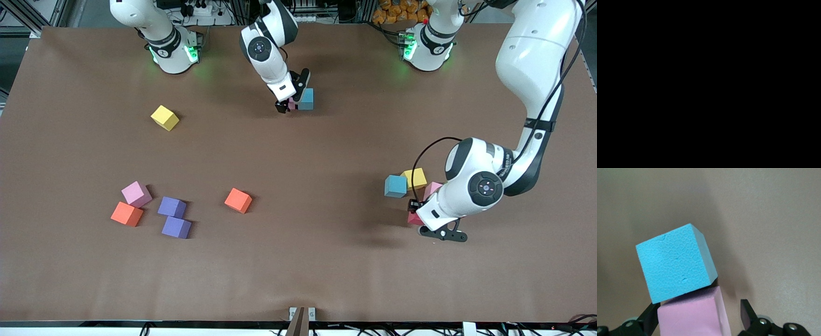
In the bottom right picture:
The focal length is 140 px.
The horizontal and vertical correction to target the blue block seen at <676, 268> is 2.1 cm to the left and 5.0 cm up.
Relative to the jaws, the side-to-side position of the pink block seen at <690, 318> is 0.7 cm to the left.
